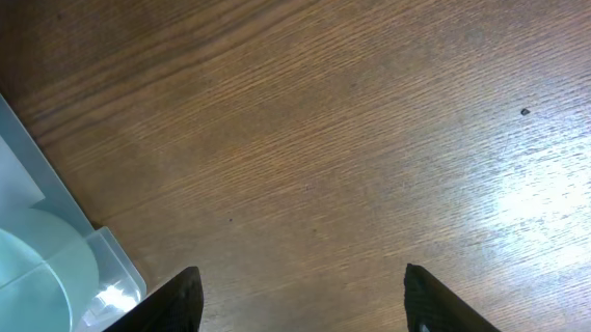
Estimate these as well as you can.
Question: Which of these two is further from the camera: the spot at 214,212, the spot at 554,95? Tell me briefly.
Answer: The more distant is the spot at 214,212.

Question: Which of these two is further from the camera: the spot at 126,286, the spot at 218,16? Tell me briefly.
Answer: The more distant is the spot at 126,286.

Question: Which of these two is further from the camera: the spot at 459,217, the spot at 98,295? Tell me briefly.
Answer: The more distant is the spot at 98,295.

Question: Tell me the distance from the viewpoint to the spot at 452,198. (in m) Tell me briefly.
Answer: Depth: 0.235 m.

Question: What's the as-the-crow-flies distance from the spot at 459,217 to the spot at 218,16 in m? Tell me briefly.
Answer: They're about 0.214 m apart.

